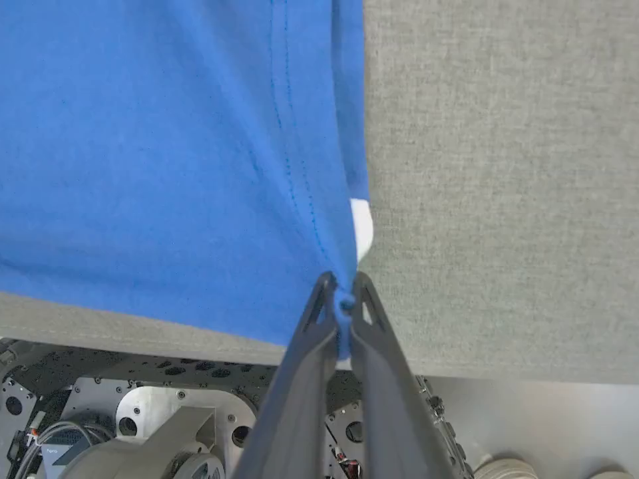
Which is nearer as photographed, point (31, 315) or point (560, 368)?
point (560, 368)

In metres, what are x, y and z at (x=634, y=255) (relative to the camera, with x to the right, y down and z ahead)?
(0.120, 0.006, 0.114)

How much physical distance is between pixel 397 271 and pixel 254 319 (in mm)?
64

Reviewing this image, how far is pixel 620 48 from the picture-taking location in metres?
0.101

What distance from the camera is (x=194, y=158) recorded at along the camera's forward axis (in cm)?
12.9

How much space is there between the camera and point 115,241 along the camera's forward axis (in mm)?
149

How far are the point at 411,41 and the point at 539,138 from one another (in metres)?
0.057

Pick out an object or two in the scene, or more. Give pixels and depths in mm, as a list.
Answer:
- cloth (118, 147): 132 mm

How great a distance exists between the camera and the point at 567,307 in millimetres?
122

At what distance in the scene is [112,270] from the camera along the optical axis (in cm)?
15.4

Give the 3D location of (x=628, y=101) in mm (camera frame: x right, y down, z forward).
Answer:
(108, -48, 103)

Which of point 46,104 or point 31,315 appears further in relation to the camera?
point 31,315

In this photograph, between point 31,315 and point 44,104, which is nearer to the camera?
point 44,104

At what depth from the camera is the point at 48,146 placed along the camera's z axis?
0.137 m

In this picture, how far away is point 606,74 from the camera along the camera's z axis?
10.3cm

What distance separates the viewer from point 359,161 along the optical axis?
0.117 m

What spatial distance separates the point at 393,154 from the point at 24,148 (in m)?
0.151
